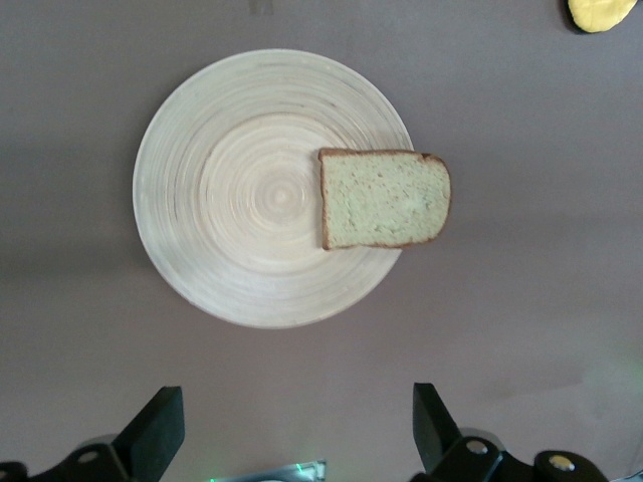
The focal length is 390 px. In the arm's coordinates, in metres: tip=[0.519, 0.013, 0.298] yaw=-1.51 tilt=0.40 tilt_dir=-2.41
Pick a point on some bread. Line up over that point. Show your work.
Bread: pixel (387, 198)
Spot straight below the gripper: (245, 200)
Offset right in the picture ≈ 0.151 m
Offset up in the picture ≈ 0.000 m
Picture right, in the arm's axes = (cos(yaw), sin(yaw)) = (cos(-1.51), sin(-1.51)) = (0.061, -0.998)
Picture up, in the arm's axes = (-sin(yaw), cos(yaw)) = (0.998, 0.061)
Move = offset right × picture right + offset up × picture up = 0.151 × (0.061, -0.998) + 0.000 × (0.998, 0.061) = (0.009, -0.151) m
Target = tip + move = (0.519, 0.013) + (0.009, -0.151) = (0.528, -0.138) m
Distance to move = √(0.009² + (-0.151)²) = 0.151 m
Lined up already (within 0.02 m)? 0.151 ≥ 0.02, so no
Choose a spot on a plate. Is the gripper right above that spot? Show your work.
Plate: pixel (228, 195)
Spot straight below the gripper: (245, 200)
Offset right in the picture ≈ -0.018 m
Offset up in the picture ≈ 0.007 m
Picture right, in the arm's axes = (cos(yaw), sin(yaw)) = (cos(-1.51), sin(-1.51)) = (0.061, -0.998)
Picture up, in the arm's axes = (-sin(yaw), cos(yaw)) = (0.998, 0.061)
Move = offset right × picture right + offset up × picture up = -0.018 × (0.061, -0.998) + 0.007 × (0.998, 0.061) = (0.006, 0.018) m
Target = tip + move = (0.519, 0.013) + (0.006, 0.018) = (0.525, 0.031) m
Distance to move = √(0.006² + 0.018²) = 0.019 m
Lined up (within 0.02 m)? 0.019 < 0.02, so yes
